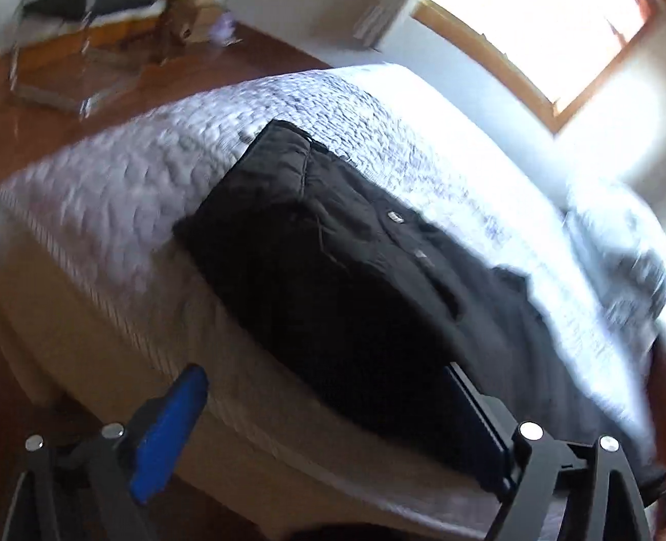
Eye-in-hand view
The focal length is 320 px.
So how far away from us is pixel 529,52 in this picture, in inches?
59 inches
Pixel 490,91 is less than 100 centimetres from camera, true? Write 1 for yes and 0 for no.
0
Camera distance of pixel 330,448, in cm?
18 centimetres
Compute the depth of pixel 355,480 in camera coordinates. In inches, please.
7 inches
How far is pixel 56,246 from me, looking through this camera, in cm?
15 centimetres
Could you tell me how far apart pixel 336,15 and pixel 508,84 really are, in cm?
128 centimetres
